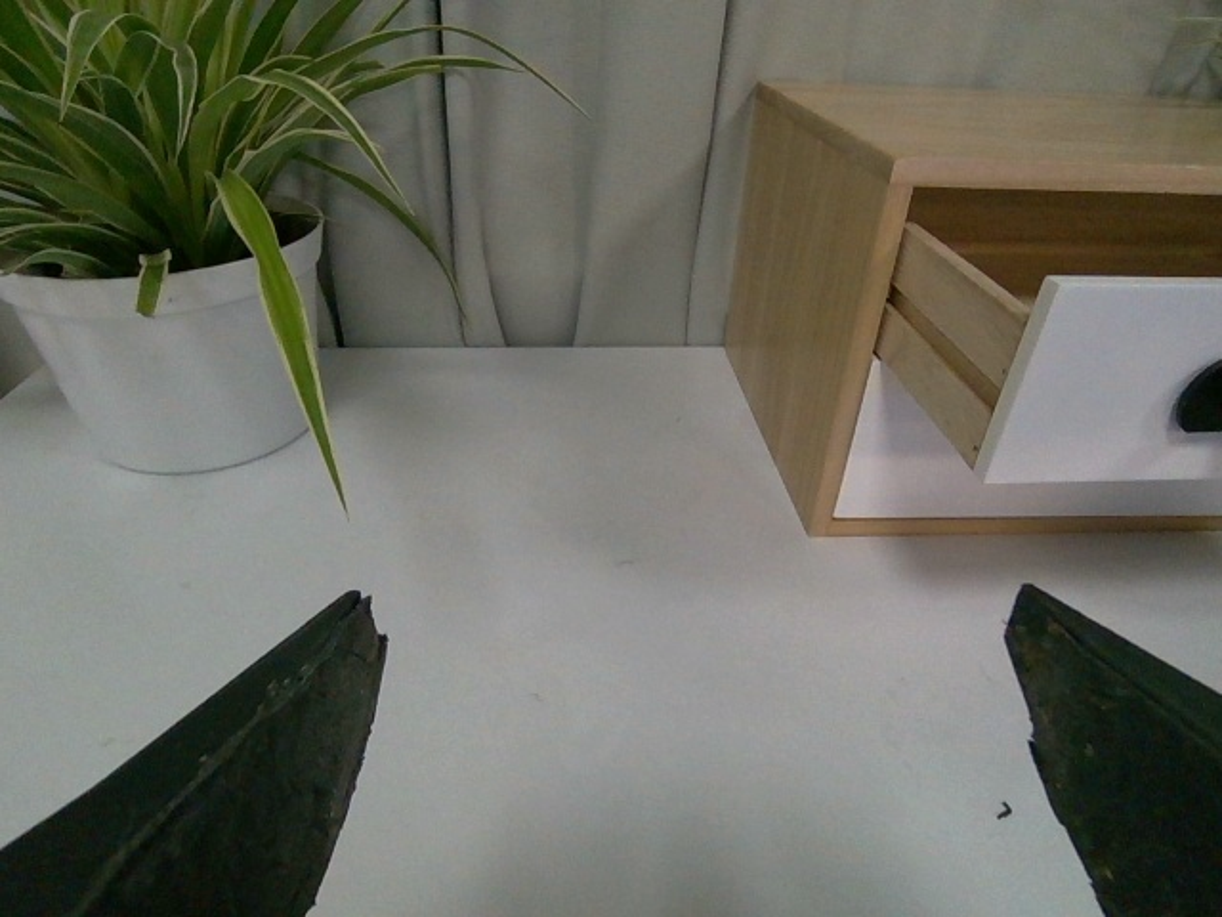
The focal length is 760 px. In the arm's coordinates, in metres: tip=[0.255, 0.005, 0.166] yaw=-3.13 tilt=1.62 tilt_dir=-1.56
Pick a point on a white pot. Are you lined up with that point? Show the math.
White pot: pixel (180, 363)
Spot straight below the gripper: below the image
Error right in the image ≈ -0.245 m
Error up in the image ≈ 0.319 m
Image right, in the arm's axes = (cos(yaw), sin(yaw)) = (cos(-3.13), sin(-3.13)) = (-1.000, -0.012)
Image up, in the arm's axes = (-sin(yaw), cos(yaw)) = (0.012, -1.000)
Move = error right × image right + error up × image up = -0.245 × (-1.000, -0.012) + 0.319 × (0.012, -1.000) = (0.249, -0.316) m
New position = tip + move = (0.255, 0.005) + (0.249, -0.316) = (0.504, -0.311) m
Length of the move = √(0.249² + (-0.316)²) = 0.402 m
Lined up (within 0.02 m)? 0.402 ≥ 0.02, so no
